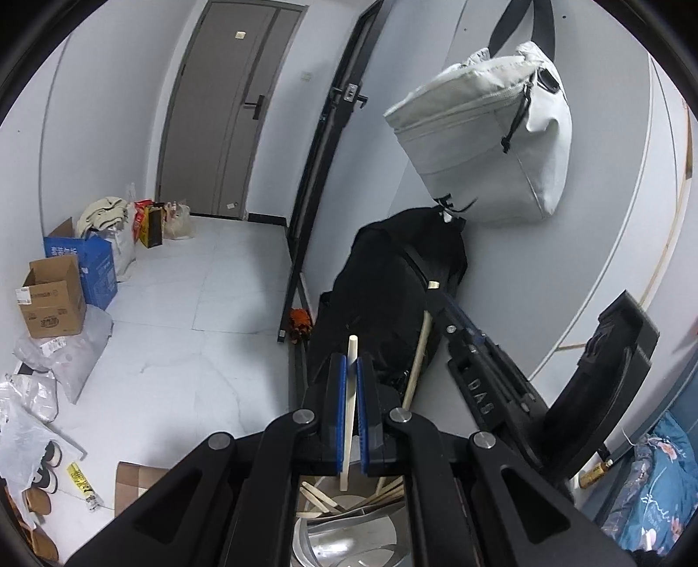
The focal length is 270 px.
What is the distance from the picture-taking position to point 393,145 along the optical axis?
72.1 cm

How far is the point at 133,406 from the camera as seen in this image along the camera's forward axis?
1.951 feet

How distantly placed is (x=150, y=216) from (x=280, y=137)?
1185 millimetres

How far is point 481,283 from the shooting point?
401 mm

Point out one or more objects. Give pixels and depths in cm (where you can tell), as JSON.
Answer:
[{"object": "grey bag", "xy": [481, 139], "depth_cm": 22.6}, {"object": "grey door", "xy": [218, 108], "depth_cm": 163.2}, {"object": "pale wooden chopstick", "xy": [350, 393]}, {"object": "black backpack", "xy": [393, 283], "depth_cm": 39.3}, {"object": "steel container", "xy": [306, 546]}, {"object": "blue box", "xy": [96, 266]}]

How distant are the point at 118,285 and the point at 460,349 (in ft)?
4.95

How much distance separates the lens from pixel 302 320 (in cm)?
114.8

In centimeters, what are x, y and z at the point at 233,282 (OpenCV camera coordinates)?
(-62.9, -1.2, 138.2)

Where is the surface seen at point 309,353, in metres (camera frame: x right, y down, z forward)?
(-0.095, 0.171, 0.636)

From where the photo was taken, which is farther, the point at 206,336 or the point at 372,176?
the point at 206,336

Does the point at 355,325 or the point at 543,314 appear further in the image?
the point at 355,325

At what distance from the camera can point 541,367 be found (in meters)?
0.29

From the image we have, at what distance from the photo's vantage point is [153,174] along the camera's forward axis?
1660 millimetres

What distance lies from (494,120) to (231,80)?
2.23m

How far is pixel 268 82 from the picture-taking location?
163.5 cm

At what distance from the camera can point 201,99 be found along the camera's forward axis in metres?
1.53

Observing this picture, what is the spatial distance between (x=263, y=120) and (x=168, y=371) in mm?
1921

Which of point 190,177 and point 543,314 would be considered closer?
point 543,314
